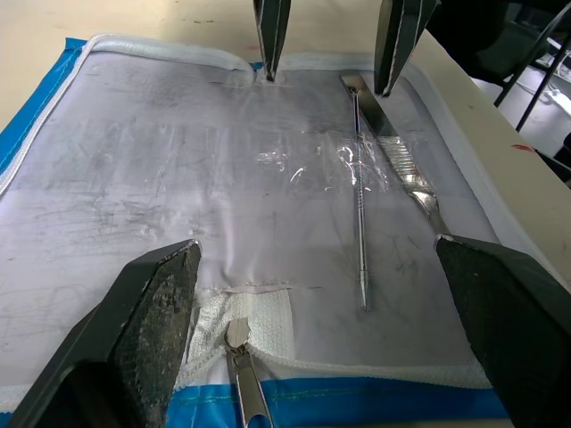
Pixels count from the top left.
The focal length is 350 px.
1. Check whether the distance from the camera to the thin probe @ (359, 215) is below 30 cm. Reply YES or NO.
YES
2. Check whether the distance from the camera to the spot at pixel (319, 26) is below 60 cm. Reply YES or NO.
YES
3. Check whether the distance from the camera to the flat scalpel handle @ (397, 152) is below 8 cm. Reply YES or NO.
NO
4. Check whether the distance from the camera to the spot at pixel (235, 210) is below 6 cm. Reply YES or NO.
NO
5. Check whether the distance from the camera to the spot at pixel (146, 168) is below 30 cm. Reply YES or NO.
YES
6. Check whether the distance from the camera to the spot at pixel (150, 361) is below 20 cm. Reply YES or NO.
YES
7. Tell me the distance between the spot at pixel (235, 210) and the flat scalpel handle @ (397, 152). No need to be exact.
~7 cm
